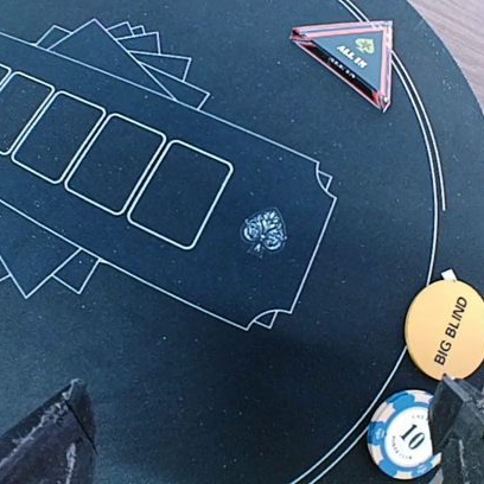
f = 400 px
Prompt: How far forward must the end effector still travel before its fingertips draw level with the orange disc? Tell me briefly.
Response: About 6.7 centimetres along the axis.

Prompt: Advance the TCP 1 centimetre along its approach direction: would it remain short of the blue-and-white poker chip near (400, 445)?
Response: Yep.

Prompt: Measure the sideways offset of the blue-and-white poker chip near (400, 445) from the jaws. Reply in plain English.
Response: For the blue-and-white poker chip near (400, 445): 5.8 centimetres to the right.

